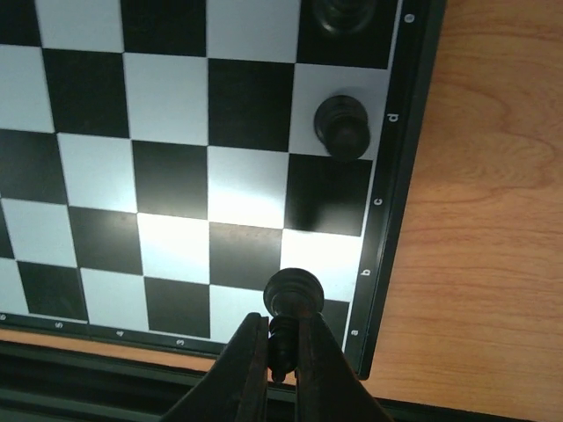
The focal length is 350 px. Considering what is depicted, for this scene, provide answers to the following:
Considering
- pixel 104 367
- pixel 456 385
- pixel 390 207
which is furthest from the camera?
pixel 104 367

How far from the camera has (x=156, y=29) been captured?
120mm

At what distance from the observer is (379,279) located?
5.72 inches

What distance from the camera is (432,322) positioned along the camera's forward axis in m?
0.169

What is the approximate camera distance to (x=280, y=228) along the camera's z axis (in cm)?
14.2

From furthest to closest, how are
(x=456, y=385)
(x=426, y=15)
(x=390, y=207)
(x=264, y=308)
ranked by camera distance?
1. (x=456, y=385)
2. (x=264, y=308)
3. (x=390, y=207)
4. (x=426, y=15)

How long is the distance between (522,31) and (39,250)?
22.1 cm

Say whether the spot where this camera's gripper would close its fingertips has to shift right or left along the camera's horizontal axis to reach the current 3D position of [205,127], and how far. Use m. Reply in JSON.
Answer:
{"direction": "left", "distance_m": 0.030}

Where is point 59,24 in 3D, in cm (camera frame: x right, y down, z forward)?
(-8.1, -6.8, 12.3)

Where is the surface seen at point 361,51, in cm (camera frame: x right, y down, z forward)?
(2.7, -5.4, 11.6)

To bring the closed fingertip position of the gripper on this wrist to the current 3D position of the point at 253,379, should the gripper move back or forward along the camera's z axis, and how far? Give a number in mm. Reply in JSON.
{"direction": "back", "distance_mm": 36}

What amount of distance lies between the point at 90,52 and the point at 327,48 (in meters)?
0.087

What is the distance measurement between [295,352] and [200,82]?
9.7cm

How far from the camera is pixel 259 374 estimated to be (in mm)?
62

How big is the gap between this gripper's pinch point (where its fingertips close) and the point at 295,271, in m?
0.023

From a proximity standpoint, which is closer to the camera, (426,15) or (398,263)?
(426,15)

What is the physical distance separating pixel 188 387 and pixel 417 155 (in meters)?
0.182

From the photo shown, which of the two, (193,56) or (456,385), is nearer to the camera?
(193,56)

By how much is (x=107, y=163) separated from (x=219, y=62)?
0.204ft

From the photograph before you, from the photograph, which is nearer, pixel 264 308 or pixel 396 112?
pixel 396 112

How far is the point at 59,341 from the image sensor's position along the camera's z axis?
0.663 ft

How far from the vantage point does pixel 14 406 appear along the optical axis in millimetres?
218

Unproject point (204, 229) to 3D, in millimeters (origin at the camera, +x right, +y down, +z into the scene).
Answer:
(-33, 8, 146)

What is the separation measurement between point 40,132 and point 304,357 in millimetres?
139

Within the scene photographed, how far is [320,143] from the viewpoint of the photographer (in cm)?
12.8

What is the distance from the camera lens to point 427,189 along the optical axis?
14.7 cm

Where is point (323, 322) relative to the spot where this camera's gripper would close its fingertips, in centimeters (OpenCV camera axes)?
(0.9, -0.7, -1.4)
